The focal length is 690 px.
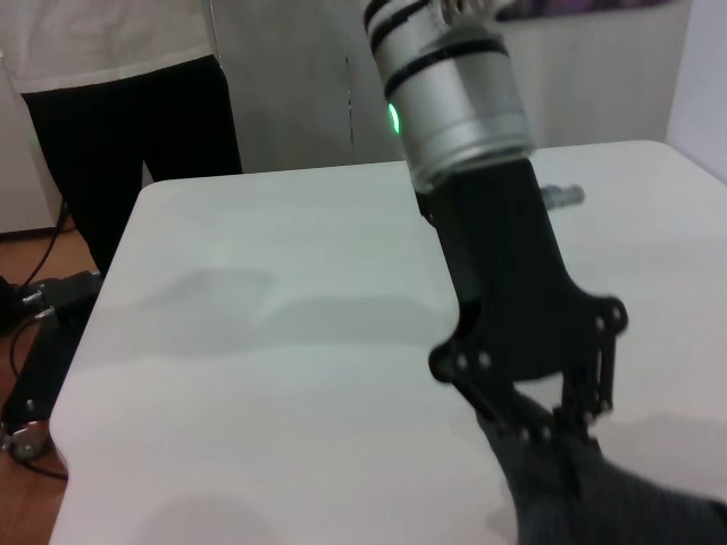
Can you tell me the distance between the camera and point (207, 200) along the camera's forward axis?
68.5cm

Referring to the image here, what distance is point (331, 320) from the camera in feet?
1.653

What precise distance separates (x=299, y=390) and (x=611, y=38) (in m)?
0.943

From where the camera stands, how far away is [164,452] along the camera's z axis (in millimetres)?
398

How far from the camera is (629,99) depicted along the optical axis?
3.776 ft

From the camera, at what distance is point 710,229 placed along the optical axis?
0.602 metres

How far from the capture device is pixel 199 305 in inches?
20.73

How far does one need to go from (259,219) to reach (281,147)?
3.498ft

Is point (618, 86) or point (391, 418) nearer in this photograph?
point (391, 418)

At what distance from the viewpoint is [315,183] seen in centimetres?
71.1

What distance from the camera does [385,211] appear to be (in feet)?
2.140

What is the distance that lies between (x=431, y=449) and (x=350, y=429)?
5.0cm

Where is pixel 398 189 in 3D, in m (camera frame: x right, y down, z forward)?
(0.027, -0.086, 0.692)

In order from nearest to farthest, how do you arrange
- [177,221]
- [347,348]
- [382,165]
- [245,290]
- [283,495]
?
[283,495], [347,348], [245,290], [177,221], [382,165]

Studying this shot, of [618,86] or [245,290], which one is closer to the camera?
[245,290]

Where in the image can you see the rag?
(613, 504)

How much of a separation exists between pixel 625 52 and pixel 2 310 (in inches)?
54.16

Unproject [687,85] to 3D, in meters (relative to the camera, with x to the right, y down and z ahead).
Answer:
(0.330, -0.197, 0.725)
